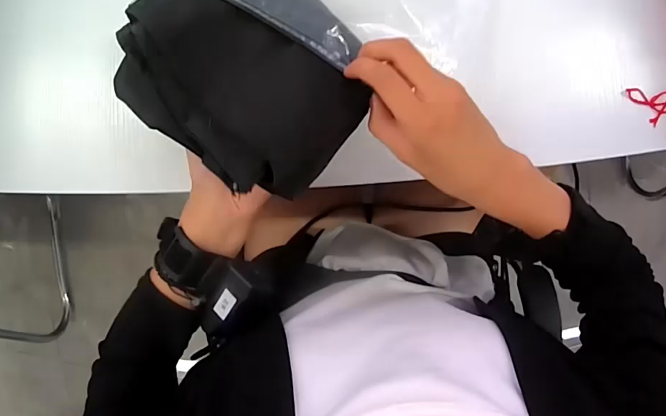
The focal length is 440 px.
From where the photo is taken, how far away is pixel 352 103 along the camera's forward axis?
0.982ft

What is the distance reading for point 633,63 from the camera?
0.35m

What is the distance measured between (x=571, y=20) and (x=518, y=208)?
8.11 inches

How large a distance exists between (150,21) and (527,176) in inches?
11.26

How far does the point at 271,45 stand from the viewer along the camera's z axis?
0.28m

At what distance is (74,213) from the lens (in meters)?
1.03

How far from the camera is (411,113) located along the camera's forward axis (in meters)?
0.26

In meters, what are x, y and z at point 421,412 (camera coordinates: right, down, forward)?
(0.045, 0.106, 0.206)

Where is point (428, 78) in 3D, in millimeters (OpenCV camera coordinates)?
(58, -76, 254)

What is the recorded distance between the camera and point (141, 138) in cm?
35.9

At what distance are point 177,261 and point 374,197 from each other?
0.38 m

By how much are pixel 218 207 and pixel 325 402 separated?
0.530 ft

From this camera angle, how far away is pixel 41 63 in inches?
13.97

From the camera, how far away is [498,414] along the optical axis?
199mm

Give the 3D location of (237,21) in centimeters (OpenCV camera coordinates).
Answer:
(-6.6, -12.7, 28.0)

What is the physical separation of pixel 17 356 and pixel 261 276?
1234 mm

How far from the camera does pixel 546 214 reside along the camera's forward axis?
29.2 cm

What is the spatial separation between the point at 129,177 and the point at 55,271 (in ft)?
3.00
